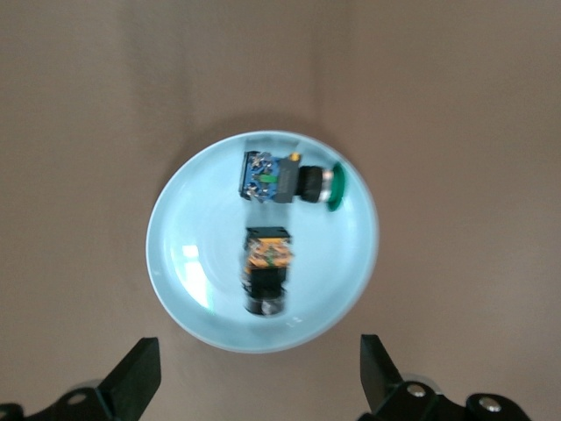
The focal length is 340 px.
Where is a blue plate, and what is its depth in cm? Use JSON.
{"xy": [202, 217], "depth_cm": 26.9}
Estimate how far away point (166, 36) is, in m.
0.236
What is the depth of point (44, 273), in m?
0.256
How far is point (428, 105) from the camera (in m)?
0.292
